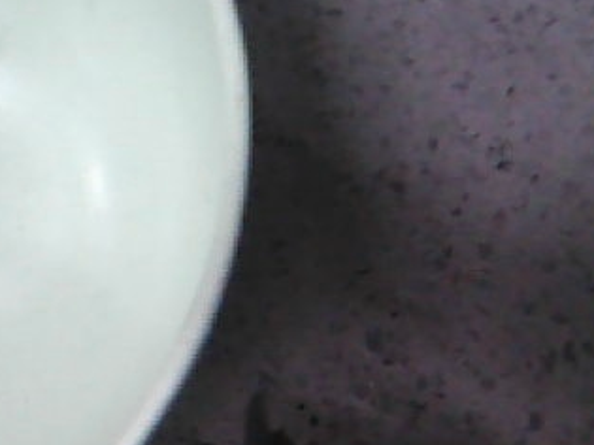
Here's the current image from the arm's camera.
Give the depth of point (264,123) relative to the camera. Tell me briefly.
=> Its depth is about 175 mm.
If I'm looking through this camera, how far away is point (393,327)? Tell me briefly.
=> Close to 164 mm.
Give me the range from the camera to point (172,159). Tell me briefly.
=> The camera is 154 mm from point (172,159).
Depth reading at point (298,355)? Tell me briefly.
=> Maybe 164 mm.
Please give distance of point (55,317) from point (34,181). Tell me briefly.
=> Straight line: 26 mm.
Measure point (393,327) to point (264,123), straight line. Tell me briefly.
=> I get 45 mm.
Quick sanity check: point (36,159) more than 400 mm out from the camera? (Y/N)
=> N.
